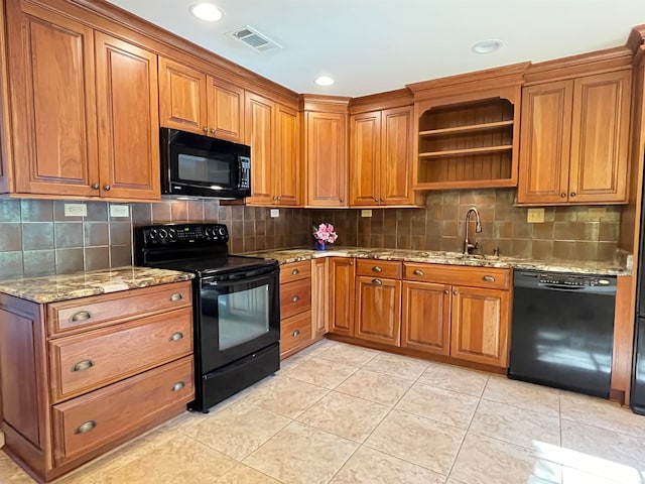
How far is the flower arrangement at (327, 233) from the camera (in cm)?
360.4
